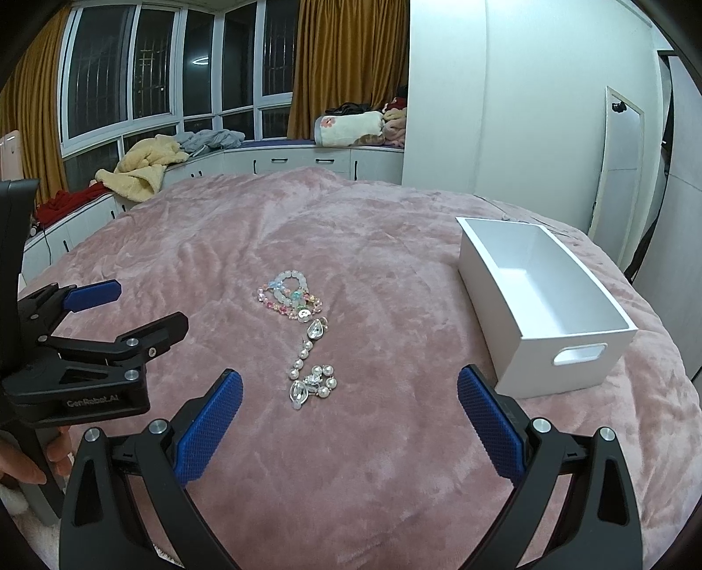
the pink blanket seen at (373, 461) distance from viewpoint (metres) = 0.202
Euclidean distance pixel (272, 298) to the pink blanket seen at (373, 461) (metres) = 0.238
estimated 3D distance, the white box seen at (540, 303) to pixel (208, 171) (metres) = 2.116
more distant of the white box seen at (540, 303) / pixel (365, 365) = white box seen at (540, 303)
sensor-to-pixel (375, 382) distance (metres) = 0.269
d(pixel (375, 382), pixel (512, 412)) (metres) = 0.209
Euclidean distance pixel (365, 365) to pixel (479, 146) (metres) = 1.327
